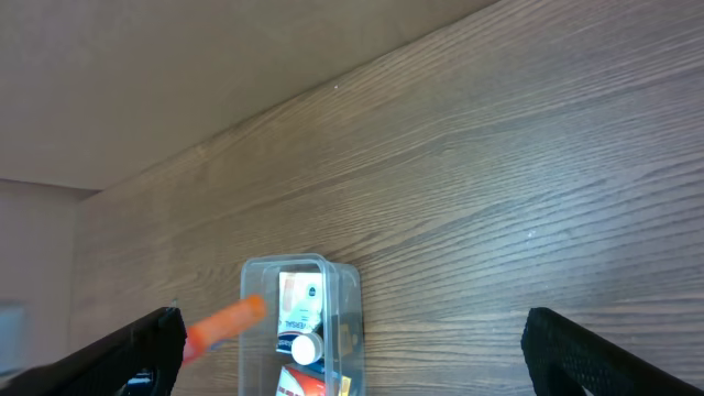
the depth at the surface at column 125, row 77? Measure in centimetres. Close to 50.8 cm.
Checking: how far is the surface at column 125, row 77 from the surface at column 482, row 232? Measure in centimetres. It's about 53.0 cm.
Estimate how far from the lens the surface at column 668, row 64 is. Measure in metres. It's roughly 0.356 m from the lens.
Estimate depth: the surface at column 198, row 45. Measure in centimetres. Close to 46.9 cm.
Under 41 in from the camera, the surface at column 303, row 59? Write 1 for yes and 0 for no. 1
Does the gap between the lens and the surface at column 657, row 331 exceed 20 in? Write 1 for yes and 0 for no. 0
